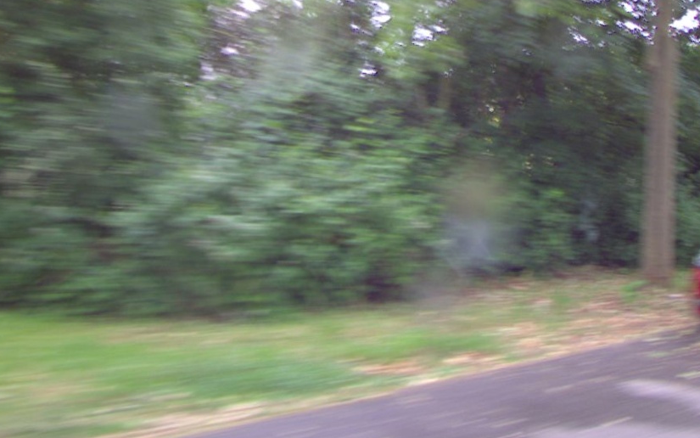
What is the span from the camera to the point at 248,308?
914cm

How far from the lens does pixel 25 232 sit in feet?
30.9

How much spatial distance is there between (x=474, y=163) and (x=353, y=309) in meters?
4.85

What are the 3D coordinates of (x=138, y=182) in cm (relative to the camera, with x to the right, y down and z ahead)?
(-252, -43, 1007)

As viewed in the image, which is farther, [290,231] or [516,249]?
[516,249]

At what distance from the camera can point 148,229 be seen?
9.71 metres

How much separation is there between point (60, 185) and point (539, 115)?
821 cm

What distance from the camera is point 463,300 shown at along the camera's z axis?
10985 mm

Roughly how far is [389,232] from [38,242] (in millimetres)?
4068

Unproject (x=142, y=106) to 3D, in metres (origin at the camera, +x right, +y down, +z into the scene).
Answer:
(-2.74, -1.43, 11.08)

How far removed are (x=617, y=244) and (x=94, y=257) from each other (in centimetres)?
1020

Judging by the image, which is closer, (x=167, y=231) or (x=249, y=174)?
(x=167, y=231)

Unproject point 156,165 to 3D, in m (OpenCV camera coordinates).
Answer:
(-2.42, -0.66, 10.55)

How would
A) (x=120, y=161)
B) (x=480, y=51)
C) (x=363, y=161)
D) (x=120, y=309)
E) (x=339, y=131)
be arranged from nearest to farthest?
(x=120, y=309) < (x=363, y=161) < (x=120, y=161) < (x=339, y=131) < (x=480, y=51)

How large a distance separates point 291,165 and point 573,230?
8170 millimetres

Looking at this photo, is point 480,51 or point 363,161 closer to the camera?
point 363,161

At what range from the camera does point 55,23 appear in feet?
32.8

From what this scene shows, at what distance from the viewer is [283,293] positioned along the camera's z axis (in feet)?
31.2

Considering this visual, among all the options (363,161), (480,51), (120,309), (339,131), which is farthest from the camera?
(480,51)

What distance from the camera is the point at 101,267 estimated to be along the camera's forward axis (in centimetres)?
939

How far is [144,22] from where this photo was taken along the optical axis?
10727 mm

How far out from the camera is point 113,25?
10.5 meters

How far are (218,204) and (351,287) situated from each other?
1.92m
